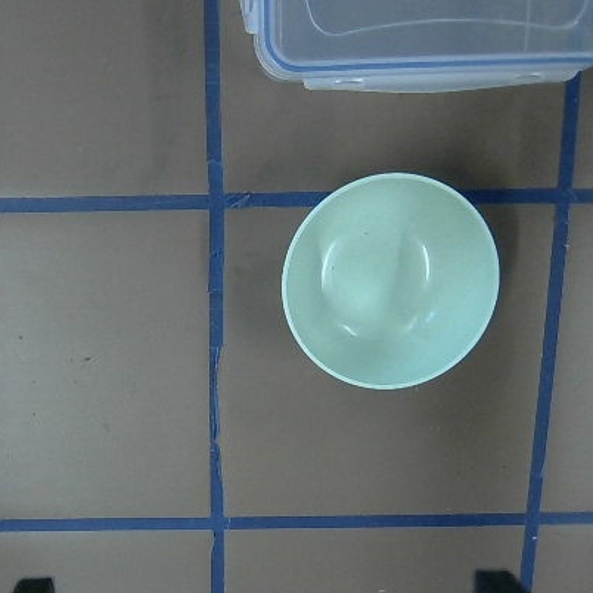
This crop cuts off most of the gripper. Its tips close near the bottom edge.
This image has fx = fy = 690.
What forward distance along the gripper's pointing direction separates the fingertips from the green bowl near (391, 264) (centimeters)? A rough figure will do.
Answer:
32
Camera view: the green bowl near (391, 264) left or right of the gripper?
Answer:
right
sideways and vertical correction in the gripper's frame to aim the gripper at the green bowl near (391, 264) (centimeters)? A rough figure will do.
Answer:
right: 11; up: 8
